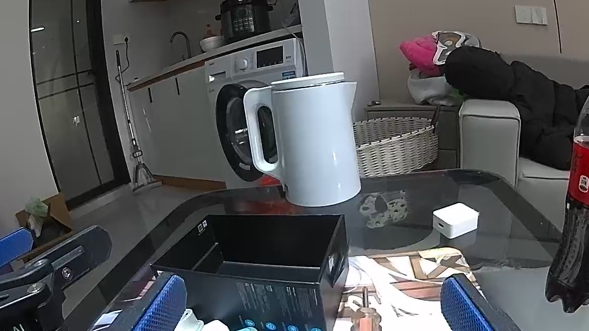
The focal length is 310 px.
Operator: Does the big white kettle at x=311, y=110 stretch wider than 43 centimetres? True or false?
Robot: False
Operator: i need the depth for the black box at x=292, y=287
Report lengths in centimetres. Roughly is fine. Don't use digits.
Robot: Twenty-three centimetres
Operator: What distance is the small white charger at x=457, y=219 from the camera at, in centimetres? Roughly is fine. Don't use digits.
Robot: Thirty-eight centimetres
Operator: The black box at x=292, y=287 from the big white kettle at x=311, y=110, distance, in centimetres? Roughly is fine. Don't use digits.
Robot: Thirty-three centimetres
